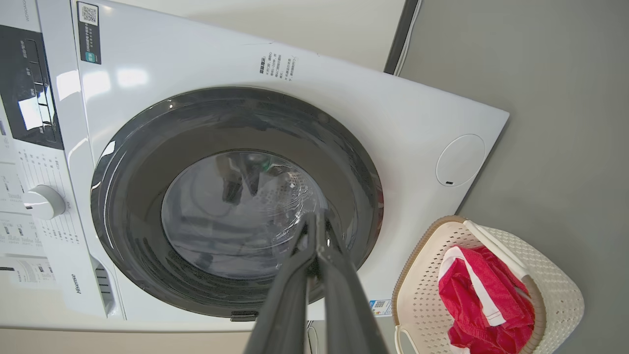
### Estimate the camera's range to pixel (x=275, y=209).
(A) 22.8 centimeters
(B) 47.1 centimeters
(B)

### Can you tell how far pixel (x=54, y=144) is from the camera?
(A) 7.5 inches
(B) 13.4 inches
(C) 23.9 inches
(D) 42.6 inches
(B)

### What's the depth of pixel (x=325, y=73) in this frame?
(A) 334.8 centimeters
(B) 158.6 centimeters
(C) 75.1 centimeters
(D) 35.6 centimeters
(D)

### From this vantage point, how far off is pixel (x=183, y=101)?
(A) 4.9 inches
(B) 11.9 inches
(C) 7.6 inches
(B)

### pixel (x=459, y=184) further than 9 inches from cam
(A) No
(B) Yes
(B)

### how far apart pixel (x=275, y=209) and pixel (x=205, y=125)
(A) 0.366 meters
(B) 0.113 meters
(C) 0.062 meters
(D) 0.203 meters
(D)

